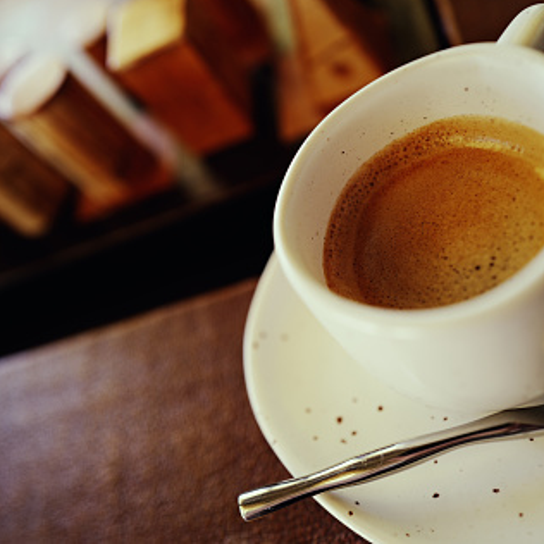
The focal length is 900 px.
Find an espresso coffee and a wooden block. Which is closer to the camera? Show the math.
Espresso coffee: pixel (446, 212), depth ≈ 19.4 cm
Wooden block: pixel (78, 136), depth ≈ 31.4 cm
Depths: 19.4 < 31.4
Answer: espresso coffee
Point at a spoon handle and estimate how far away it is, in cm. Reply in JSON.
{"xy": [377, 463], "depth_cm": 17.0}
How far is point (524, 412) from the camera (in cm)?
16.8
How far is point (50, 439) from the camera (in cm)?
24.7
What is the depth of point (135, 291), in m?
0.344
